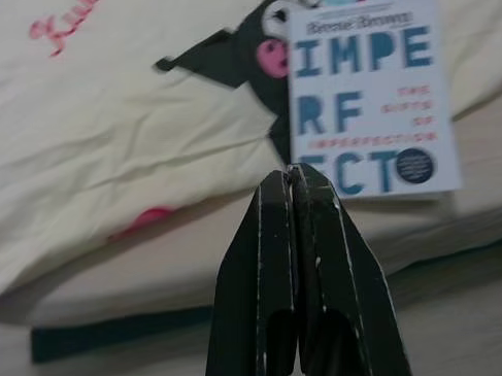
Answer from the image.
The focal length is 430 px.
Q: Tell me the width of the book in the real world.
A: It's about 143 mm across.
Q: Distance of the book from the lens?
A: Roughly 396 mm from the viewpoint.
